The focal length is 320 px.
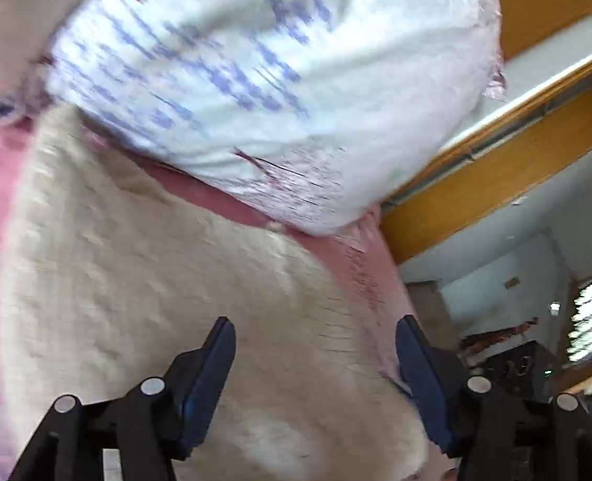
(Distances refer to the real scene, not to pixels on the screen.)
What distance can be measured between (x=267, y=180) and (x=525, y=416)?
0.27m

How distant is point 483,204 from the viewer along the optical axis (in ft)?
4.74

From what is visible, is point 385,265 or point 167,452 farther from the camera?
point 385,265

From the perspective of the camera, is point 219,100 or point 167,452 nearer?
point 167,452

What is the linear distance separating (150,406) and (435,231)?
171.5 cm

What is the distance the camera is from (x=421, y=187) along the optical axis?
1644 millimetres

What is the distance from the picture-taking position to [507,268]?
2670 mm

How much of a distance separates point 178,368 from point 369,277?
37.8 centimetres

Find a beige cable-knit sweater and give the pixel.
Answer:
(208, 319)

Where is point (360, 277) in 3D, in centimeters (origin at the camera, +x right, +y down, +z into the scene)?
(8.4, 4.8, 41.3)

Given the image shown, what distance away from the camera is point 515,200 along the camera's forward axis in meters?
1.39

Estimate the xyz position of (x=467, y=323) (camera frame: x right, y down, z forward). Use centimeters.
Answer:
(170.0, 83.2, 280.2)

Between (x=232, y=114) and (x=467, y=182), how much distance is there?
5.243ft

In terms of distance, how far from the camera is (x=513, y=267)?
263.8 cm

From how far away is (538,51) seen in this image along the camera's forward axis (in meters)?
0.41

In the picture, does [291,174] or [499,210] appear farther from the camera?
[499,210]

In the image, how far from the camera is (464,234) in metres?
1.59

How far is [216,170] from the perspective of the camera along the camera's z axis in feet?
0.87
